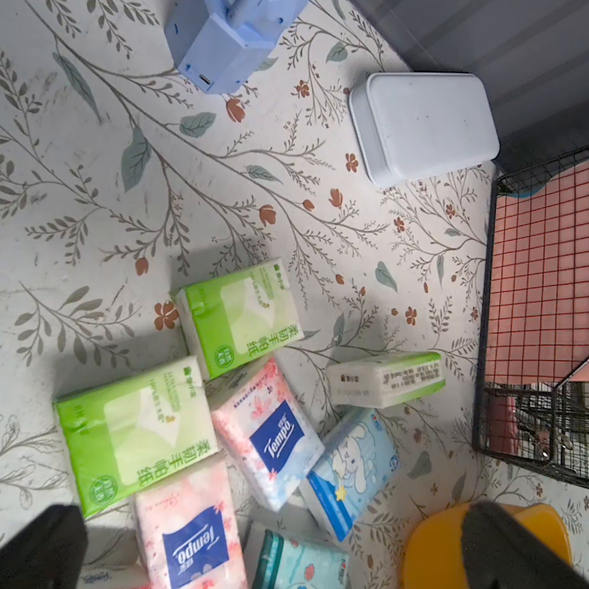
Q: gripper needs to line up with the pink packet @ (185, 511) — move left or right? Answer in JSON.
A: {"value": "left"}
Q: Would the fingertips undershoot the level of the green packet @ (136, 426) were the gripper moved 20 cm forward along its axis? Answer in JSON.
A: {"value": false}
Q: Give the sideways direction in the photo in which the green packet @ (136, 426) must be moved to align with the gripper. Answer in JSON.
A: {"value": "right"}
